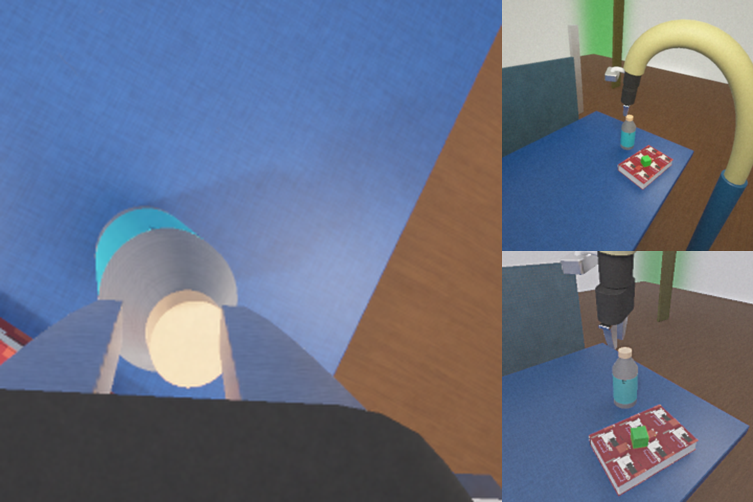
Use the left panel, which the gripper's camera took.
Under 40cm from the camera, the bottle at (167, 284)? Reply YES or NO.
YES
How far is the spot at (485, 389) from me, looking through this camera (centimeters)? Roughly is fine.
approximately 151cm
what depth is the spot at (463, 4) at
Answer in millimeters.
approximately 356mm
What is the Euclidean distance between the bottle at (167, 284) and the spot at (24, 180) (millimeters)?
approximately 150mm
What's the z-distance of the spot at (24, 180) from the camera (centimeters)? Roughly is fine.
approximately 28cm
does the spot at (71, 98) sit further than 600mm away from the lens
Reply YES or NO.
NO
